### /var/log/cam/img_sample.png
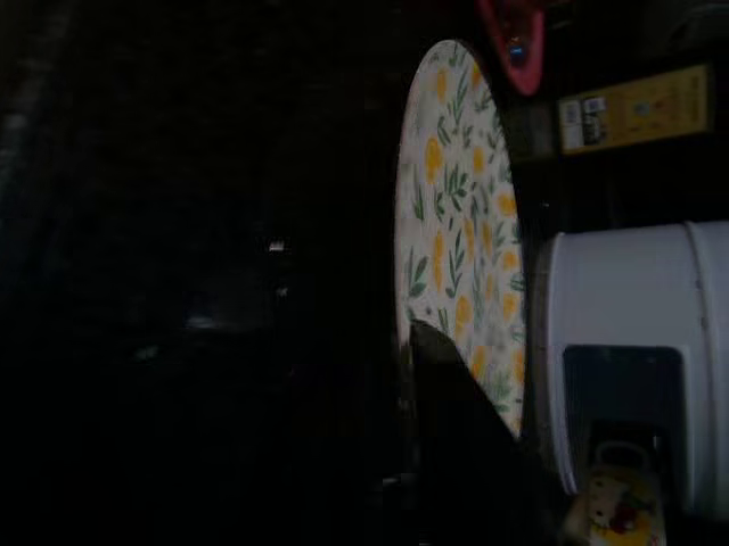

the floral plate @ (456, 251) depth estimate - 19.2 centimeters.
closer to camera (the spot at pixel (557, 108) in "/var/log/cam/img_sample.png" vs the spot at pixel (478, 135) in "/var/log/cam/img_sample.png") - The spot at pixel (478, 135) in "/var/log/cam/img_sample.png".
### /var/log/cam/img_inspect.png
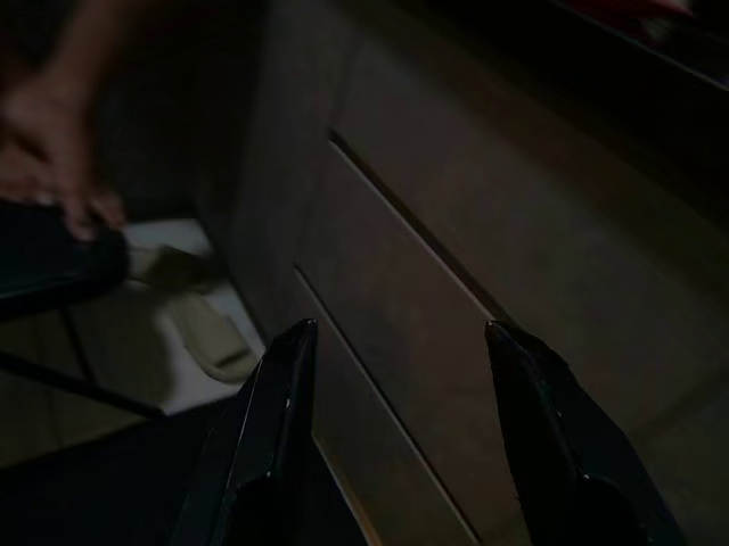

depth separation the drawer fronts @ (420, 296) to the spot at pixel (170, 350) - 42.0 centimeters.
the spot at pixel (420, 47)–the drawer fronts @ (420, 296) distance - 25.1 centimeters.
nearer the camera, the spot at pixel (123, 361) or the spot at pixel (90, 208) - The spot at pixel (90, 208).
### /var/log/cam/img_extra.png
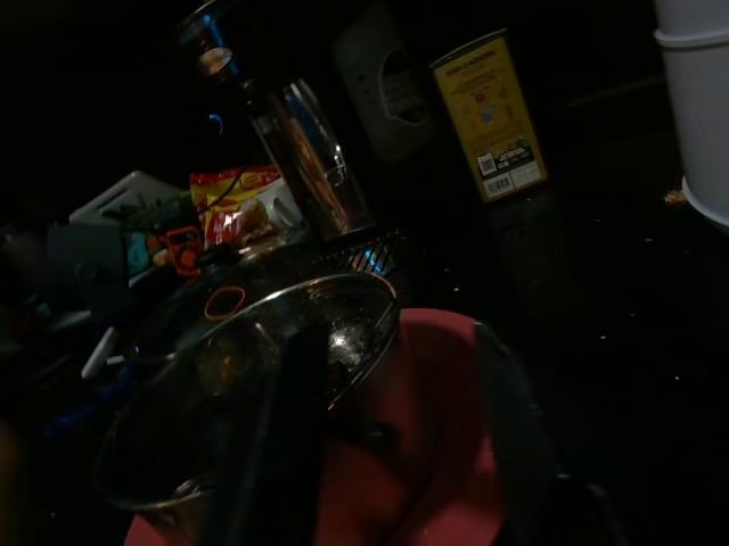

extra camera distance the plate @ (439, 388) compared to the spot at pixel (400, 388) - 4.0 centimeters.
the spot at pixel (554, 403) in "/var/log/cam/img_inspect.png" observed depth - 7.7 centimeters.
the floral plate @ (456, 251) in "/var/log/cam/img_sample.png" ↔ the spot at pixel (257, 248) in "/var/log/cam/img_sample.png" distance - 10.7 centimeters.
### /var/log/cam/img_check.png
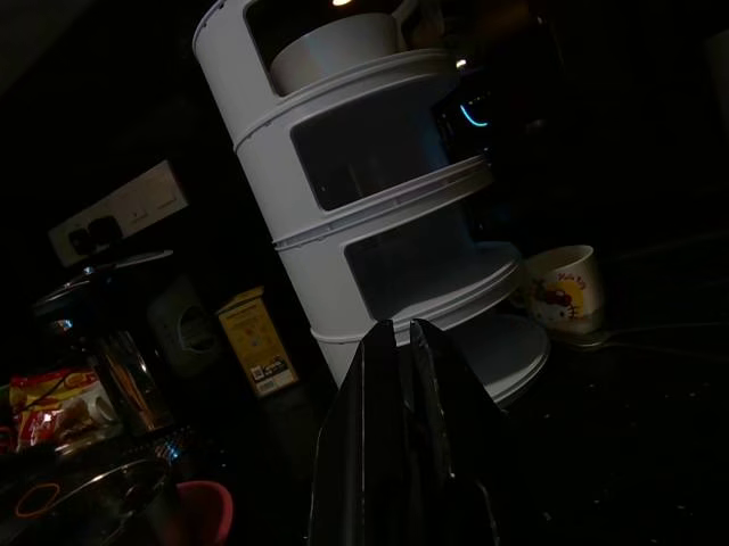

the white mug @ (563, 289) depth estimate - 48.3 centimeters.
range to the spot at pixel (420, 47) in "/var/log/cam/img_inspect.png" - 43.2 centimeters.
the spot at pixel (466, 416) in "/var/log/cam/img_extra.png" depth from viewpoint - 19.8 centimeters.
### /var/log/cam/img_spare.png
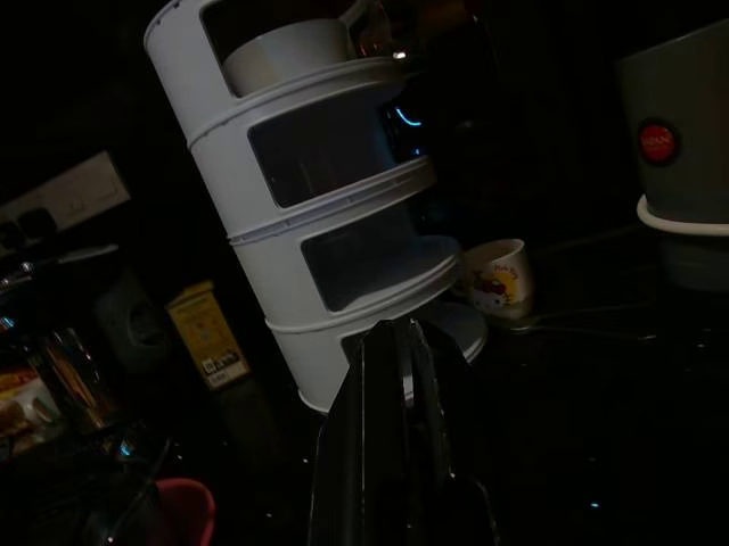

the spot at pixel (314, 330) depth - 44.8 centimeters.
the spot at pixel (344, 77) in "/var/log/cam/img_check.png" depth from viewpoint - 37.3 centimeters.
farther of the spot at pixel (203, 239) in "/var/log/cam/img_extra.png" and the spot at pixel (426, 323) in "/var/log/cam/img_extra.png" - The spot at pixel (203, 239) in "/var/log/cam/img_extra.png".
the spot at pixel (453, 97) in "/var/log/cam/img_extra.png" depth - 42.0 centimeters.
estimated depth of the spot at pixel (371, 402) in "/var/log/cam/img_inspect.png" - 63.0 centimeters.
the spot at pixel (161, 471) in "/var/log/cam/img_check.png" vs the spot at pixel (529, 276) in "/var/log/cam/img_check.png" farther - The spot at pixel (529, 276) in "/var/log/cam/img_check.png".
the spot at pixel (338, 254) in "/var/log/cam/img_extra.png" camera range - 44.4 centimeters.
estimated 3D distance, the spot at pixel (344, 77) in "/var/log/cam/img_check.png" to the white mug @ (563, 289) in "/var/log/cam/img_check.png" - 30.9 centimeters.
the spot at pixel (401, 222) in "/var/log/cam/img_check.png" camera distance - 39.2 centimeters.
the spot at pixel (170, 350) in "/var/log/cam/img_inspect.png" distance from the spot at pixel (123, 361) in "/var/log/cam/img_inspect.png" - 8.5 centimeters.
